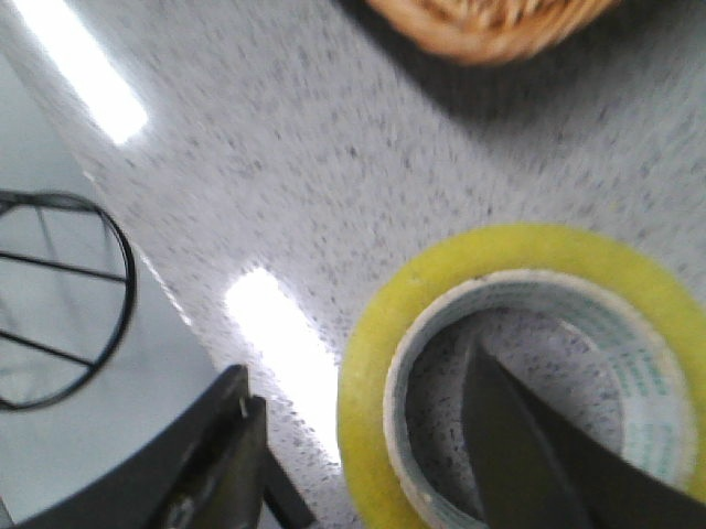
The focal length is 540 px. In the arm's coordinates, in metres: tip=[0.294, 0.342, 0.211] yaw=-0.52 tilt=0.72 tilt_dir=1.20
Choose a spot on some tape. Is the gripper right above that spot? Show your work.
Tape: at (621, 280)
Where the gripper would land: (382, 413)
Offset right in the image ≈ 0.070 m
Offset up in the image ≈ 0.034 m
Image right, in the arm's axes = (cos(yaw), sin(yaw)) = (cos(-0.52), sin(-0.52)) = (0.868, -0.497)
Image up, in the arm's axes = (-sin(yaw), cos(yaw)) = (0.497, 0.868)
Move = offset right × image right + offset up × image up = 0.070 × (0.868, -0.497) + 0.034 × (0.497, 0.868) = (0.078, -0.005) m
Goal = tip + move = (0.294, 0.342) + (0.078, -0.005) = (0.372, 0.337) m
Length of the move = √(0.078² + (-0.005)²) = 0.078 m
Lined up (within 0.02 m)? 0.078 ≥ 0.02, so no
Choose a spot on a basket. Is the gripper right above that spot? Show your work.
Basket: at (471, 32)
Where the gripper would land: (382, 413)
Offset right in the image ≈ 0.034 m
Offset up in the image ≈ 0.107 m
Image right, in the arm's axes = (cos(yaw), sin(yaw)) = (cos(-0.52), sin(-0.52)) = (0.868, -0.497)
Image up, in the arm's axes = (-sin(yaw), cos(yaw)) = (0.497, 0.868)
Move = offset right × image right + offset up × image up = 0.034 × (0.868, -0.497) + 0.107 × (0.497, 0.868) = (0.083, 0.076) m
Goal = tip + move = (0.294, 0.342) + (0.083, 0.076) = (0.377, 0.418) m
Length of the move = √(0.083² + 0.076²) = 0.113 m
Lined up (within 0.02 m)? 0.113 ≥ 0.02, so no
